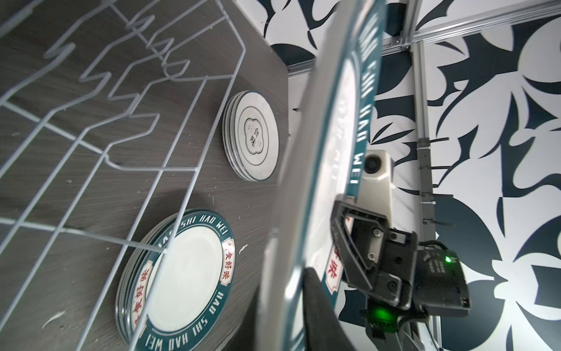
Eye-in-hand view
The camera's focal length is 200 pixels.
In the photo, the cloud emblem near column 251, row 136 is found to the left of the gripper.
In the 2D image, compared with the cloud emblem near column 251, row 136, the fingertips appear lower.
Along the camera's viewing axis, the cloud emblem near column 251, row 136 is 48.1 cm out.
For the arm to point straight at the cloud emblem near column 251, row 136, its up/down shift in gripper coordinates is 6.2 cm down.
